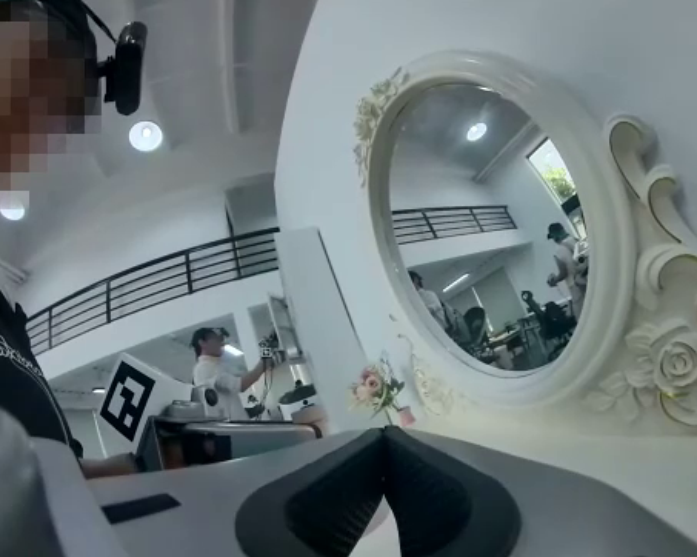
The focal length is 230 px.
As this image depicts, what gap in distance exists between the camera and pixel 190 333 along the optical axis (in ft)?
10.454

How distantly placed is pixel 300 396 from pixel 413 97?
2.554m

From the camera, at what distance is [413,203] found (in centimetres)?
52.3

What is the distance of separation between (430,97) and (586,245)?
378mm

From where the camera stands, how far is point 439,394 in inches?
19.13

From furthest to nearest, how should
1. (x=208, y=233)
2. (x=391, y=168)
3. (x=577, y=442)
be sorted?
1. (x=208, y=233)
2. (x=391, y=168)
3. (x=577, y=442)

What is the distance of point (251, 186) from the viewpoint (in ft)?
15.151

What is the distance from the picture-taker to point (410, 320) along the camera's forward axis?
21.68 inches

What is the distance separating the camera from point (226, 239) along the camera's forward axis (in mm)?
3974

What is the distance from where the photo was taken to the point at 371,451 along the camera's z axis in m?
0.080

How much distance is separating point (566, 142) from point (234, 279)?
3.968 m

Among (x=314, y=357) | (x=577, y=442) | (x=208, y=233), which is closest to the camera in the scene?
(x=577, y=442)

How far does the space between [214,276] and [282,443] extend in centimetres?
406.9

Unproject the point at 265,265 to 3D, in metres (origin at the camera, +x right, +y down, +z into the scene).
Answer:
(-1.381, -0.232, 3.853)

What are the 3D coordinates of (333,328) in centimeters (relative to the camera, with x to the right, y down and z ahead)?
(-8.1, 25.2, 116.5)

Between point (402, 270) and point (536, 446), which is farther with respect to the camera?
point (402, 270)

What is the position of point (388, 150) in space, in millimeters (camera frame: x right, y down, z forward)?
(91, -321, 545)

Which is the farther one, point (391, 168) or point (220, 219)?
point (220, 219)

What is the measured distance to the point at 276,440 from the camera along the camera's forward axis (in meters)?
0.143

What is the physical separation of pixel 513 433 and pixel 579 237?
0.339 meters

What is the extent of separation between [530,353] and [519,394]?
7.0 cm

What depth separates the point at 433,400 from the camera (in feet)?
1.670

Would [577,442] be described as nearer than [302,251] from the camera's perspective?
Yes
